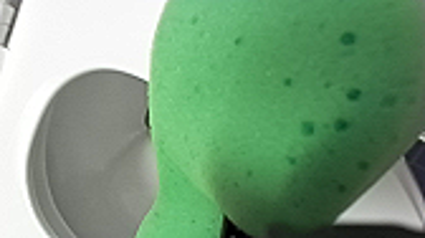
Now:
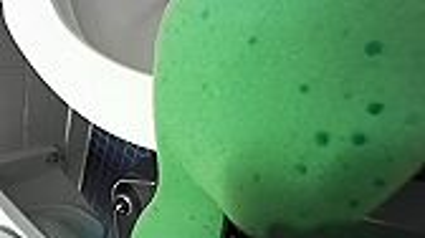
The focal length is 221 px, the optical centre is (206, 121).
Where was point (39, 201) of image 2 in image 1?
out of view
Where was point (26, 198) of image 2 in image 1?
out of view
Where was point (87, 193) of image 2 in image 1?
out of view
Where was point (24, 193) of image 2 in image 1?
out of view
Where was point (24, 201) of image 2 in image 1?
out of view
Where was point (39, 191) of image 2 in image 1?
out of view
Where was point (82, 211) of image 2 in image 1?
out of view
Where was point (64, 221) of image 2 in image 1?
out of view
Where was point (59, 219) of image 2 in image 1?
out of view
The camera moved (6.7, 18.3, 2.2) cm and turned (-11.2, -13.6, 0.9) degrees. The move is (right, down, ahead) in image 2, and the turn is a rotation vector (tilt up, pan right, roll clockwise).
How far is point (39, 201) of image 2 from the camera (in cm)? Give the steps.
Same point in image 1: out of view, so can't triangulate
Depth ≈ 79.3 cm
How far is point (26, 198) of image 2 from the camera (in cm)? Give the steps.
Same point in image 1: out of view, so can't triangulate
Depth ≈ 77.9 cm
